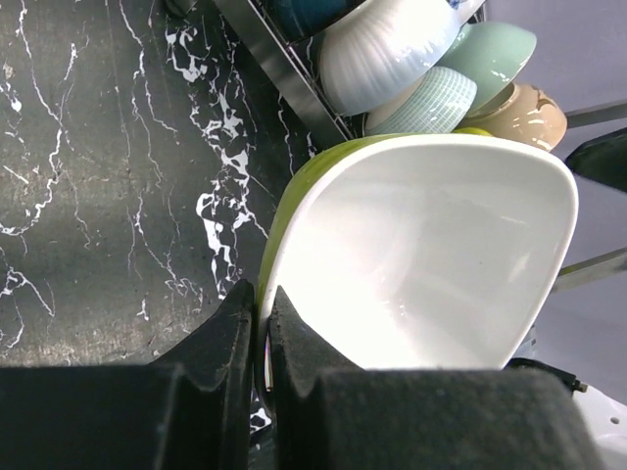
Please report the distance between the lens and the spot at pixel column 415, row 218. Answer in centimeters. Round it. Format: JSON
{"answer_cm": 16}

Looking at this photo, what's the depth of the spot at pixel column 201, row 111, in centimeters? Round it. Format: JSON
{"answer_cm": 35}

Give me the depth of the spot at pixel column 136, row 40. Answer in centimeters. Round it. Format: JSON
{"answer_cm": 31}

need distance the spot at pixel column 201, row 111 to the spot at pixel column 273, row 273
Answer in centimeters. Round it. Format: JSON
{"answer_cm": 27}

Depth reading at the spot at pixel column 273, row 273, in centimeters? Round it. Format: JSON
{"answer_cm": 11}

